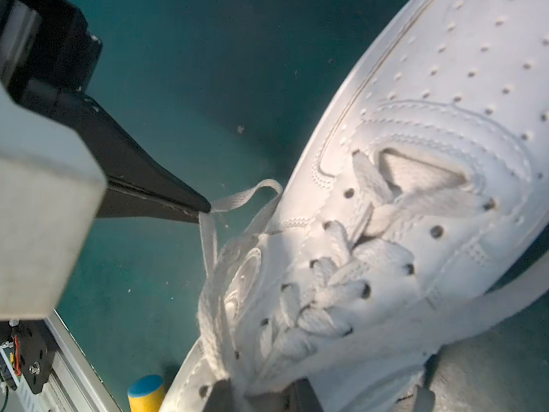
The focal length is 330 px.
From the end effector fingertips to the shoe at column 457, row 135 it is 9 cm.
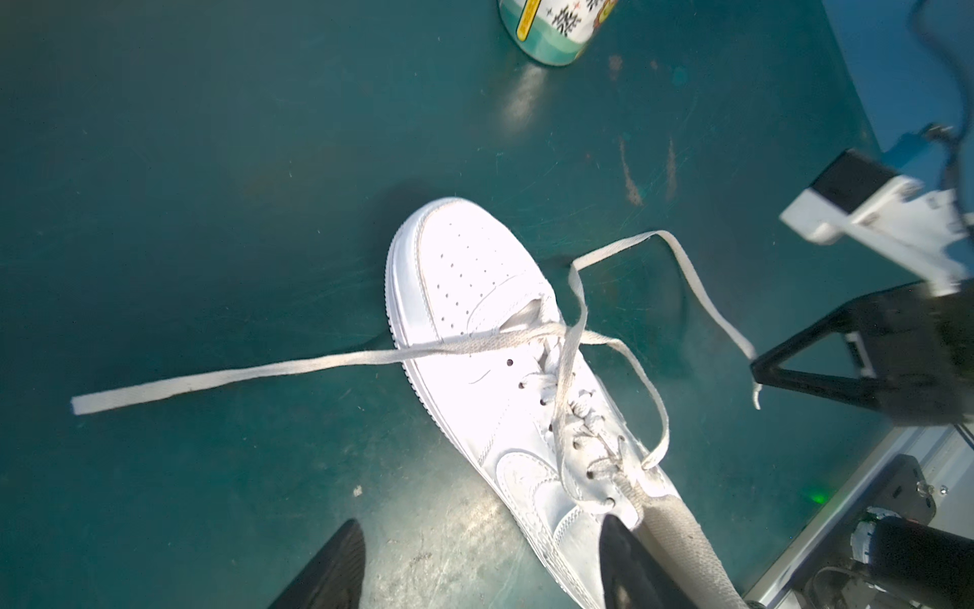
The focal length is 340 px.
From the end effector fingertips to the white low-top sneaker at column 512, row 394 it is 9 cm.
